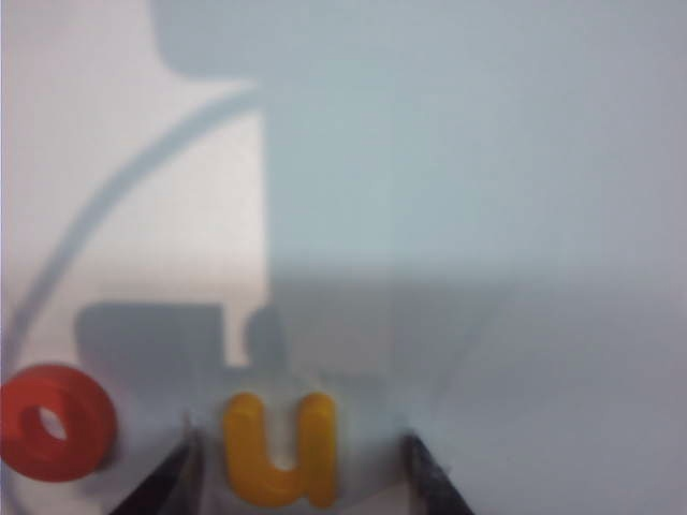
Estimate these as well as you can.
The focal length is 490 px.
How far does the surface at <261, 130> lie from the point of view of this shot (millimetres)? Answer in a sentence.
The estimated depth of the surface at <261, 130> from the camera is 84 millimetres.
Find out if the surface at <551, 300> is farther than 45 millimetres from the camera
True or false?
true
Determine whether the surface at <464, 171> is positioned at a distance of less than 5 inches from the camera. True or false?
true
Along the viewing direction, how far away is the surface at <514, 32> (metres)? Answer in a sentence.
Measured from the camera, the surface at <514, 32> is 0.078 metres away.
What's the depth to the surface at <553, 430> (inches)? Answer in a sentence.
Measured from the camera, the surface at <553, 430> is 3.9 inches away.
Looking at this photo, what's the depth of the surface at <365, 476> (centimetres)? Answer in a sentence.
The range from the camera to the surface at <365, 476> is 10.5 centimetres.
